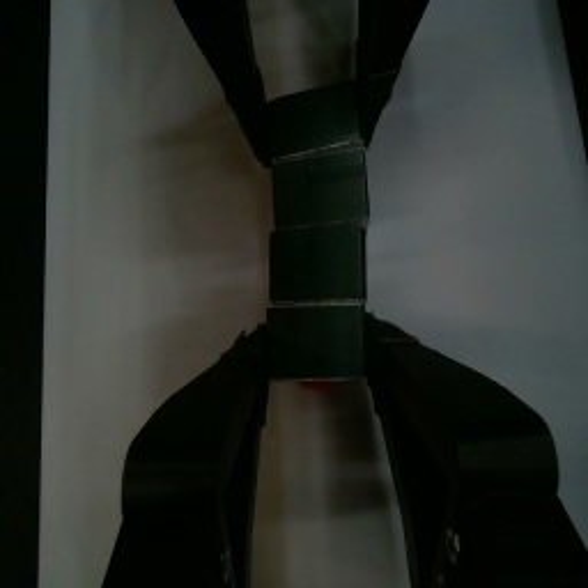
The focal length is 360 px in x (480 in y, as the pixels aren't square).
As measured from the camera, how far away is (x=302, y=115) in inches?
5.06

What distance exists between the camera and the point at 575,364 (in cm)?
13.7

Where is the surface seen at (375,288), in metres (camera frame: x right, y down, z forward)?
(0.035, -0.002, 0.154)

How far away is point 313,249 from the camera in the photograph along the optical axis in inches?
4.86

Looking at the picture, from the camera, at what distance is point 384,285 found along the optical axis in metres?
0.154

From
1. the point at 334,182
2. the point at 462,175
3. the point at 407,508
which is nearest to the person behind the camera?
the point at 407,508

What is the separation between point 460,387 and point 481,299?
0.071 metres

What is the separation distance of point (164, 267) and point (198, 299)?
0.022 meters

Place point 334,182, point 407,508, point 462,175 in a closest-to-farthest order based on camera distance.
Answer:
point 407,508 → point 334,182 → point 462,175

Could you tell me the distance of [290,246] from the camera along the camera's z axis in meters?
0.125

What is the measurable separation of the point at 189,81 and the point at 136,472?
0.163m

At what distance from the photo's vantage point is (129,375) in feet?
0.543

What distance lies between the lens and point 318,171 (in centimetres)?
12.5

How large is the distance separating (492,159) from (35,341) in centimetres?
22.4

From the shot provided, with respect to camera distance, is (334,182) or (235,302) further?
(235,302)

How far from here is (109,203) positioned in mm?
183

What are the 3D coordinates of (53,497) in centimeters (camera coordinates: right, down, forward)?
(-10.9, 6.9, 16.2)

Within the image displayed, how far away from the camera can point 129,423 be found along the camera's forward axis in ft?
0.530

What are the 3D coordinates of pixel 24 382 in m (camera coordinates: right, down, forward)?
(-0.131, 0.032, 0.173)

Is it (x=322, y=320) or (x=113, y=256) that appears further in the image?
(x=113, y=256)

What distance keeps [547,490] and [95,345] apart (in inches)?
6.95

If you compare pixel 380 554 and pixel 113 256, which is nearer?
pixel 380 554

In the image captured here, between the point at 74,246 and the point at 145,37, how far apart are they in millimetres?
94
